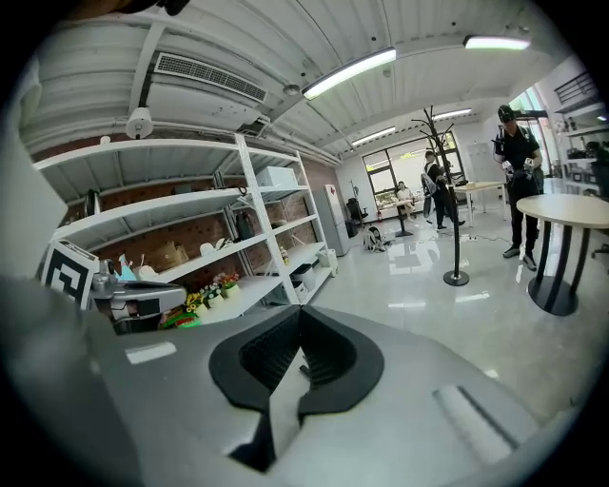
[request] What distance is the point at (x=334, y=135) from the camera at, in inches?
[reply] Around 122.0 inches.
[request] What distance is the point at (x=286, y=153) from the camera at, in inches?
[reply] Around 108.0 inches.
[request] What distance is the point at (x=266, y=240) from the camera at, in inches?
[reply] Around 46.1 inches.
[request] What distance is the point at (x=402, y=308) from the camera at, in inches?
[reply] Around 41.6 inches.
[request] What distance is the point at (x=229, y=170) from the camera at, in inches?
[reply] Around 56.8 inches.
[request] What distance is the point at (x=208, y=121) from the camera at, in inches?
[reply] Around 46.9 inches.
